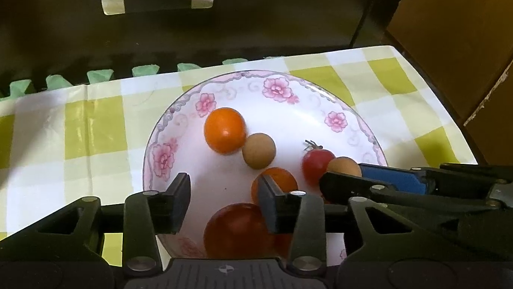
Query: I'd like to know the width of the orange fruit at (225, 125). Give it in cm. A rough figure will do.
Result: About 3 centimeters, judging by the image.
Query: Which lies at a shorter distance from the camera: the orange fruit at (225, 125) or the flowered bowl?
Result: It looks like the orange fruit is nearer.
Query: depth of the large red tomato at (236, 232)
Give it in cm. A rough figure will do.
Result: It's roughly 14 centimeters from the lens.
